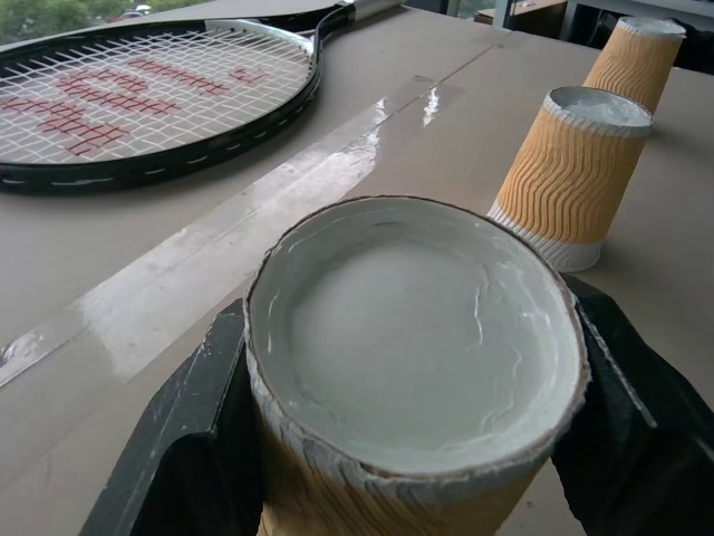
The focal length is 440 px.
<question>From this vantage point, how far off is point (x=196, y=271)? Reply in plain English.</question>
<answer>The camera is separated from point (x=196, y=271) by 22.8cm.</answer>
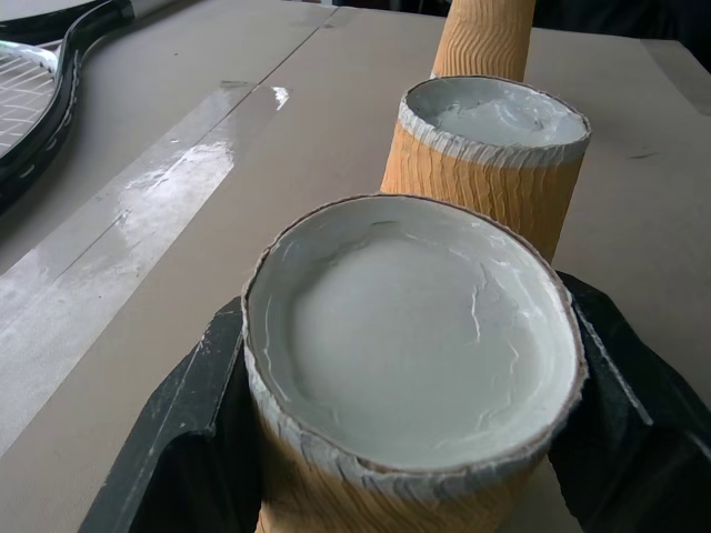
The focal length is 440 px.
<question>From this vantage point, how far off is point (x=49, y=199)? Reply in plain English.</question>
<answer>The camera is separated from point (x=49, y=199) by 22.0cm.</answer>
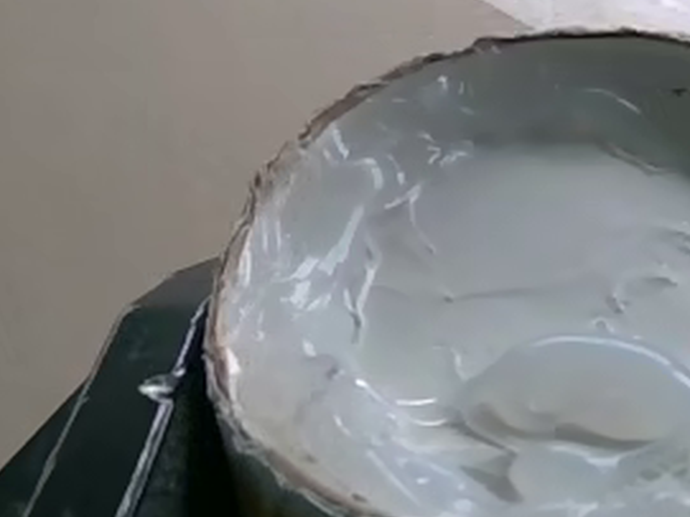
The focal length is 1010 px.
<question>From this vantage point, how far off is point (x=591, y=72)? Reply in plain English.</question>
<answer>The camera is separated from point (x=591, y=72) by 8.4cm.</answer>
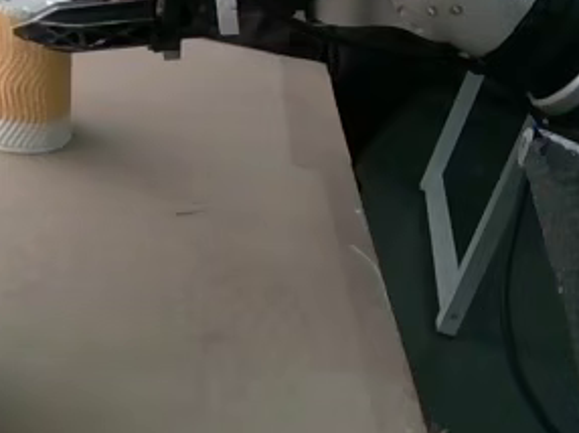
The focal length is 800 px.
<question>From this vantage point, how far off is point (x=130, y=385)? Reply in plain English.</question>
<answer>The camera is separated from point (x=130, y=385) by 32.4cm.</answer>
